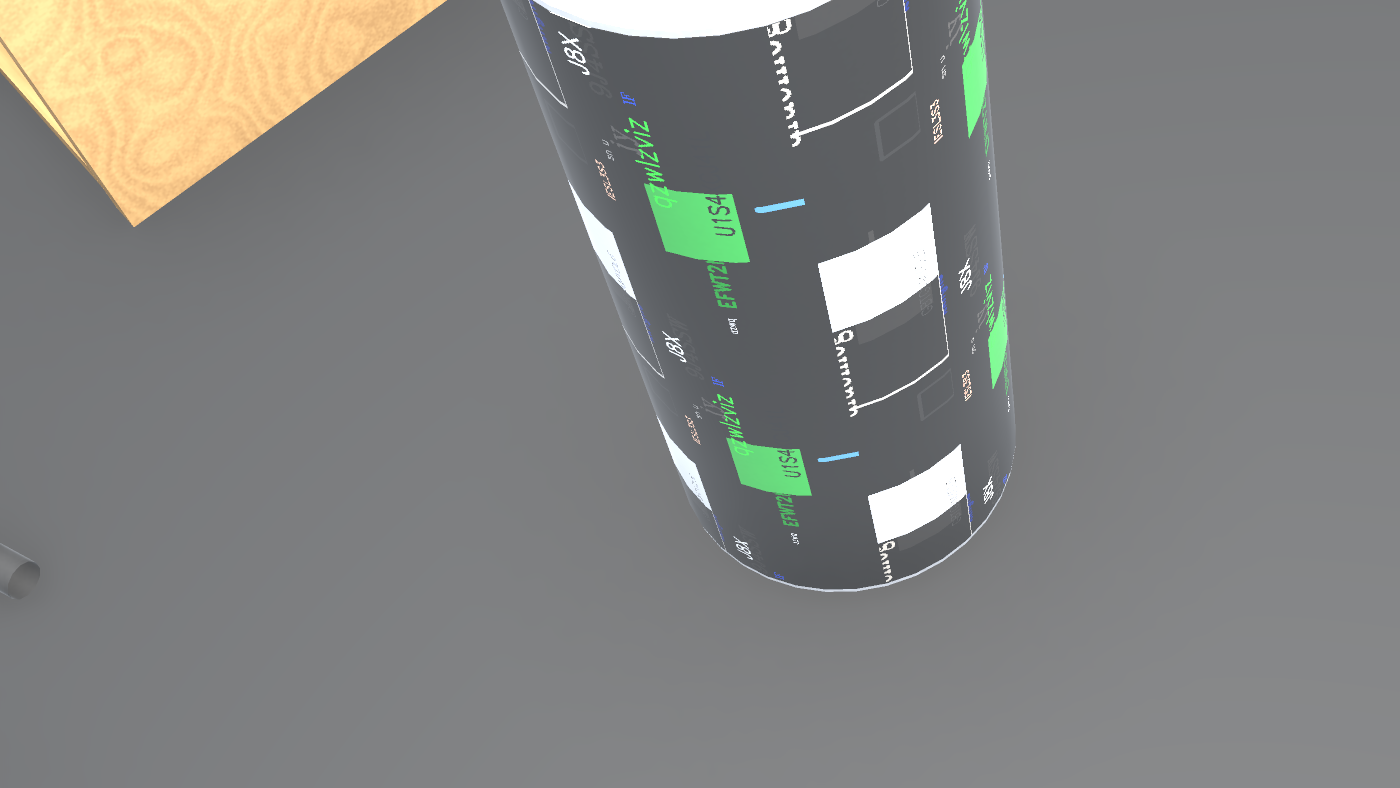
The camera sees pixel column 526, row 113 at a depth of 37 centimeters.
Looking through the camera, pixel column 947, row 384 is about 26 centimeters away.
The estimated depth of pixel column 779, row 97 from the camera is 20 centimeters.
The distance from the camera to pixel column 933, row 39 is 21 centimeters.
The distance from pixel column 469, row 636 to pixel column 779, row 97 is 14 centimeters.
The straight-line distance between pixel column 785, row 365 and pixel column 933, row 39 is 5 centimeters.
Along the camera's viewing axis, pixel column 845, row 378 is 25 centimeters out.
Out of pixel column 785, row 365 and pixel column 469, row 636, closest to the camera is pixel column 785, row 365.
